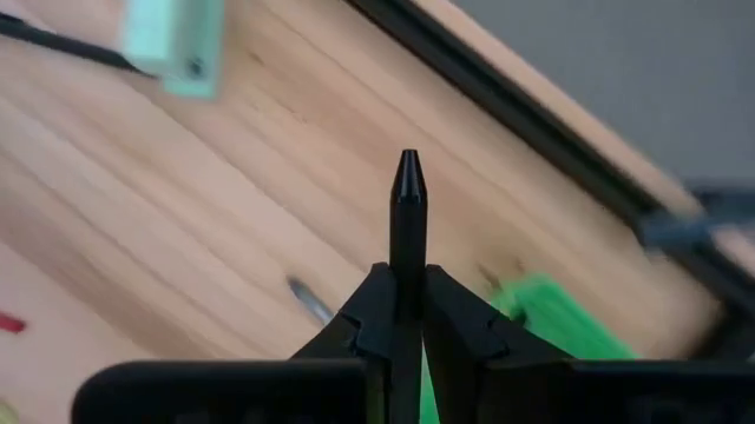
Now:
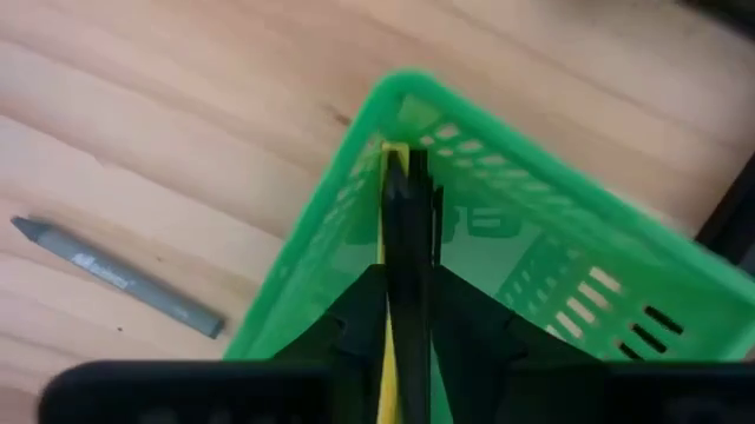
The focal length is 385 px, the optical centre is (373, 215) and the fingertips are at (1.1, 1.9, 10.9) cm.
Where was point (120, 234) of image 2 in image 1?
[329, 293]
